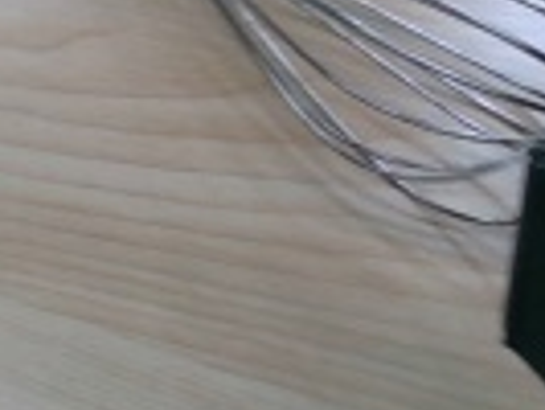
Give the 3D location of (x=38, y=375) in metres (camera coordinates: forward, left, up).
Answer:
(0.158, 0.042, -0.031)

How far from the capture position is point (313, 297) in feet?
0.572

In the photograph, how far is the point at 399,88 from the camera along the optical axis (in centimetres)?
21.9

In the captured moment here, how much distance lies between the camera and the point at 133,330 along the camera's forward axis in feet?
0.545

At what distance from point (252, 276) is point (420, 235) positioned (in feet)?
0.118

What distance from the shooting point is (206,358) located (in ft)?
0.536

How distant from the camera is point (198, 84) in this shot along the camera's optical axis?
216mm

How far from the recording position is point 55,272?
6.84 inches

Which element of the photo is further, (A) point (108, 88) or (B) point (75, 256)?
(A) point (108, 88)

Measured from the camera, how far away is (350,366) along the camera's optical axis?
16.4 cm

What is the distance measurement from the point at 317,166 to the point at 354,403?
2.31 inches

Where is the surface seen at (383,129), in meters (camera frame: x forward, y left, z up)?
(0.209, -0.024, 0.018)

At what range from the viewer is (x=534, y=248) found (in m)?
0.104

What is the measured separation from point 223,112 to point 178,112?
0.011m

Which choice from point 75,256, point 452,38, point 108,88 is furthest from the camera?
point 452,38

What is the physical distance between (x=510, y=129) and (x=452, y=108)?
0.014 m

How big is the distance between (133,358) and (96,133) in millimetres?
62

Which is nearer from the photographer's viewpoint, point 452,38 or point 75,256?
point 75,256

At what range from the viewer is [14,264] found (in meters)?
0.175

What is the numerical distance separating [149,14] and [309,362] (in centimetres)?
11.4

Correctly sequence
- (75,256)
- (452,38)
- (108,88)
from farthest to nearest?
1. (452,38)
2. (108,88)
3. (75,256)

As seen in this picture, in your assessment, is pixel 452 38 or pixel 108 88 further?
pixel 452 38

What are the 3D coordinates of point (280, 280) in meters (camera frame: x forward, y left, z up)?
(0.176, -0.001, -0.015)
